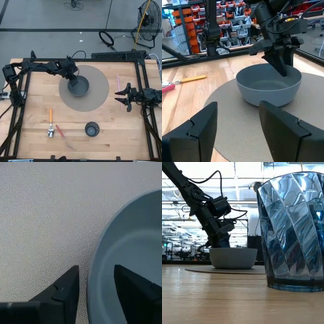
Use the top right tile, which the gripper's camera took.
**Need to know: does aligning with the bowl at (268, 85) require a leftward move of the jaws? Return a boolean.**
False

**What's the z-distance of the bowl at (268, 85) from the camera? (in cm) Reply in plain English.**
That's 42.9 cm.

